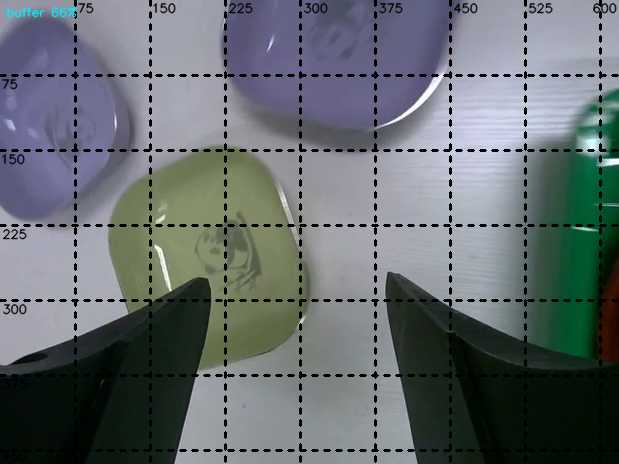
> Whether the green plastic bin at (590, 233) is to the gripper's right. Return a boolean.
True
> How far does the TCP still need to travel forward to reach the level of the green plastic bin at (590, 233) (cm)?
The approach depth from the fingertips to the green plastic bin at (590, 233) is about 5.5 cm.
